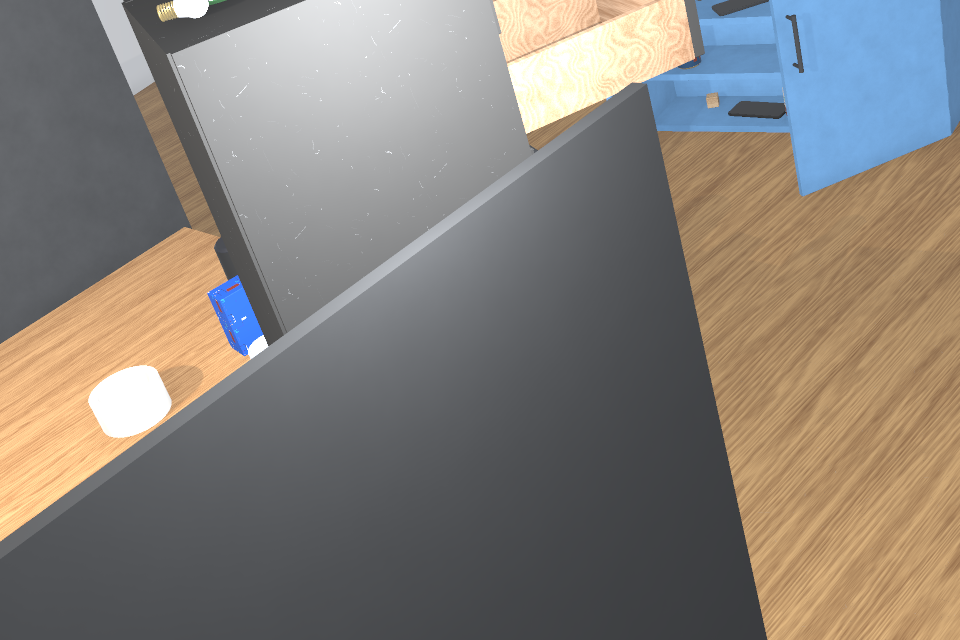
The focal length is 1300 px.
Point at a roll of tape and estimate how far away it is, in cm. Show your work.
Pixel: (130, 401)
Endpoints: (97, 418), (163, 384)
Apparent span = √((163 − 97)² + (418 − 384)²) = 74 px
Real span ≈ 9.8 cm
Distance from the camera = focal length × real span ÷ apparent span = 1300 × 9.8 ÷ 74 = 172.2 cm
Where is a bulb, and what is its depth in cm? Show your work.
Pixel: (182, 9)
Endpoints: (157, 12), (207, 6)
Apparent span = √((207 − 157)² + (12 − 6)²) = 50 px
Real span ≈ 4.9 cm
Distance from the camera = focal length × real span ÷ apparent span = 1300 × 4.9 ÷ 50 = 127.4 cm
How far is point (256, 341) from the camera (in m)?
1.75
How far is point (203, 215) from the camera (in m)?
3.97
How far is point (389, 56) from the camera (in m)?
1.27
